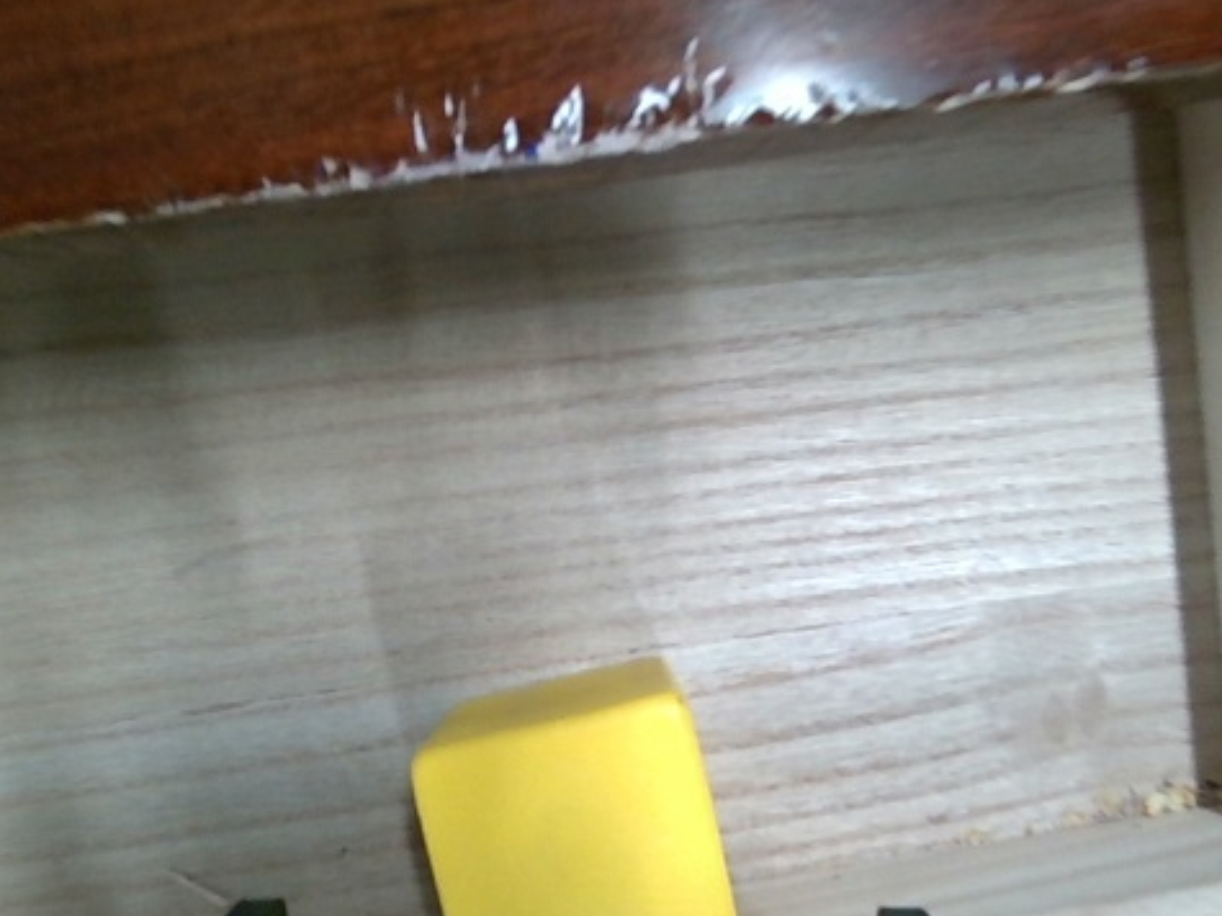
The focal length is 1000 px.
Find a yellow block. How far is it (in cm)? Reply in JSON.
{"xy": [562, 791], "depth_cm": 17.1}
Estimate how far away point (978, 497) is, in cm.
22.0
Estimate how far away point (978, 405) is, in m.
0.218
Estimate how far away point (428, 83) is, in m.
0.127
